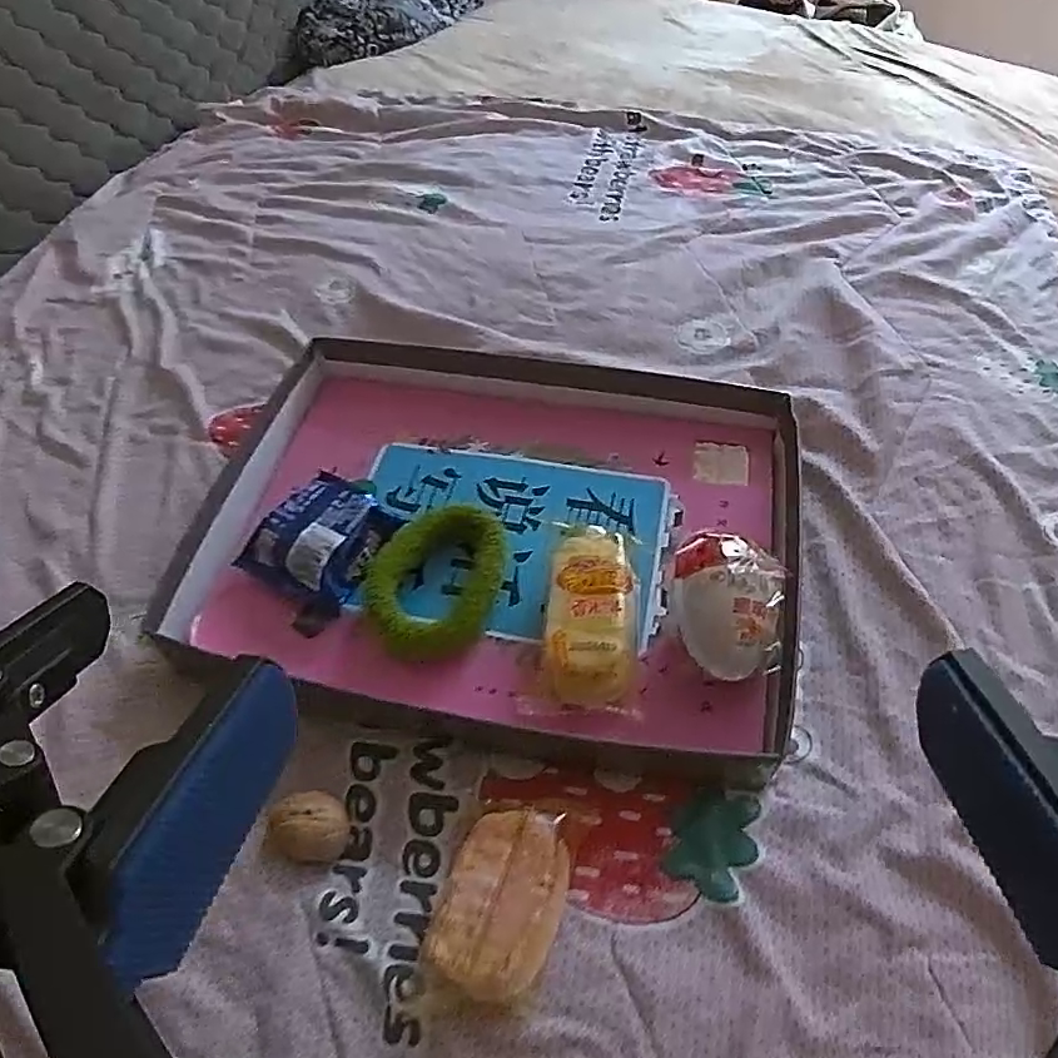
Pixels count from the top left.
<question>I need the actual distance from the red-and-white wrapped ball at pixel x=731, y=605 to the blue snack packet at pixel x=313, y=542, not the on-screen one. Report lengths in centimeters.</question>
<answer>20.1 centimeters.</answer>
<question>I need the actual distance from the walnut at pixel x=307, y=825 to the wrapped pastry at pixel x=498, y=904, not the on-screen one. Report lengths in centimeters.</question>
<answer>8.7 centimeters.</answer>
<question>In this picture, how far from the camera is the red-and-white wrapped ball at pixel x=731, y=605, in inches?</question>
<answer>12.5 inches.</answer>
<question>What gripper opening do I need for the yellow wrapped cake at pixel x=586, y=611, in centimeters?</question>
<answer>4.1 centimeters.</answer>
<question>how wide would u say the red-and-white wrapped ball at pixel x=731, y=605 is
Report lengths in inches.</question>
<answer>1.8 inches.</answer>
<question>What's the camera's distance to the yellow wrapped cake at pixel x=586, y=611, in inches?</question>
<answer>13.2 inches.</answer>
